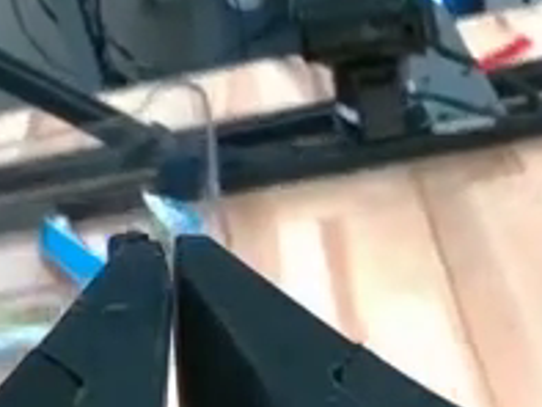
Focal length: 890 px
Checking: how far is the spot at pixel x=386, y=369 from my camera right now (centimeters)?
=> 8
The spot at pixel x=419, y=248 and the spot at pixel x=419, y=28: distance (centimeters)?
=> 14
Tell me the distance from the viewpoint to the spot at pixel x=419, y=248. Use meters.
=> 0.61
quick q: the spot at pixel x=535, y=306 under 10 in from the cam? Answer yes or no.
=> no
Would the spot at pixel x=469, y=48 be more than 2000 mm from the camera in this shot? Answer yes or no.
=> no
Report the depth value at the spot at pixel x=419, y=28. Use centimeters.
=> 62
